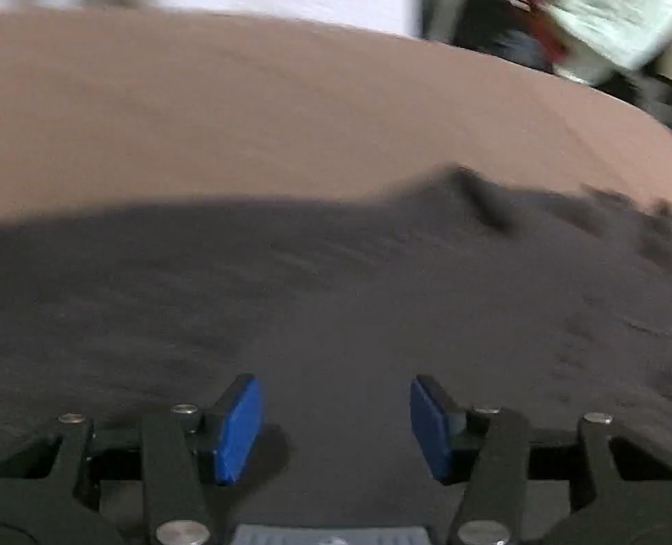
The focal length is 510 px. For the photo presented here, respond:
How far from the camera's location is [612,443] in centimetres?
8.4

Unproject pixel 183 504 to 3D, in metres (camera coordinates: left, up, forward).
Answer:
(0.023, -0.035, 0.070)

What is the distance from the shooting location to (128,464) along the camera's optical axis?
8.8 centimetres

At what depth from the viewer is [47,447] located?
83 millimetres

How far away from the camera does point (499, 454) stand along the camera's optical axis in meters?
0.084

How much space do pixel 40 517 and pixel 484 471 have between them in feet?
0.234

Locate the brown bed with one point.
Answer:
(255,97)

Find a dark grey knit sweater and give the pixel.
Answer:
[255, 282]

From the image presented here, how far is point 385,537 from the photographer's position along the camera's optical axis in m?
0.064

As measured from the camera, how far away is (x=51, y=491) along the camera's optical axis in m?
0.066

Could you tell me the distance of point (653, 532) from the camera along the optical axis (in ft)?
0.183

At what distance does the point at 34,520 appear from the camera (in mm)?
58

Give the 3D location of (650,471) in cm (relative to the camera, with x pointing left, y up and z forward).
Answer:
(-5.9, -3.6, 7.6)
